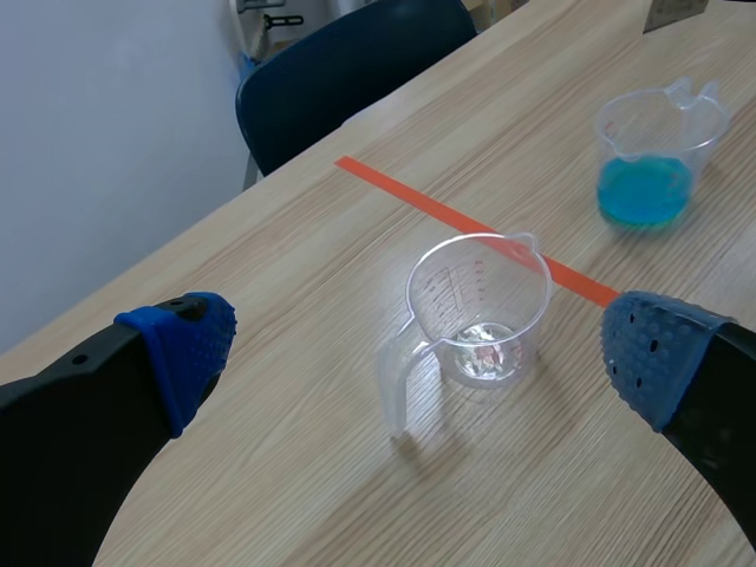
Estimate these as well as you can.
Operator: Reading the image line by line, starting at the top like a page of text, which of the strip or the blue-liquid cup comes earlier?
Robot: the blue-liquid cup
Operator: If this photo were flipped upside down, would the strip appear above the blue-liquid cup?
Robot: yes
